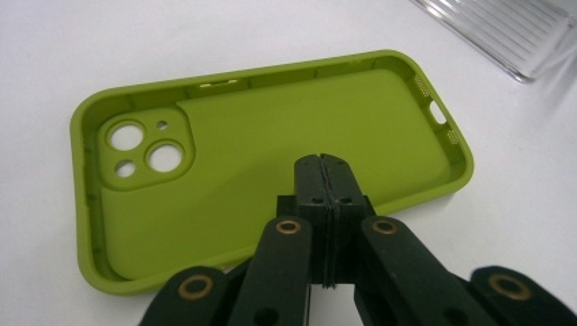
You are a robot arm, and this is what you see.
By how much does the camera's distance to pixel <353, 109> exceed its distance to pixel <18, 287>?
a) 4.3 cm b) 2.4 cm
a)
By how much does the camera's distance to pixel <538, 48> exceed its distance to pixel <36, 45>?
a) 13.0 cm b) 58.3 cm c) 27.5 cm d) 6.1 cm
d)
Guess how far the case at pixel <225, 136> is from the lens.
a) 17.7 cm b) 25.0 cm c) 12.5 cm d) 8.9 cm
c)
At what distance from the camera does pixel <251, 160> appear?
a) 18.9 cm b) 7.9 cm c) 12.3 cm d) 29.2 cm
c)
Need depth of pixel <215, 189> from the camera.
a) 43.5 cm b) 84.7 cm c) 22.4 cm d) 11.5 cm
d)
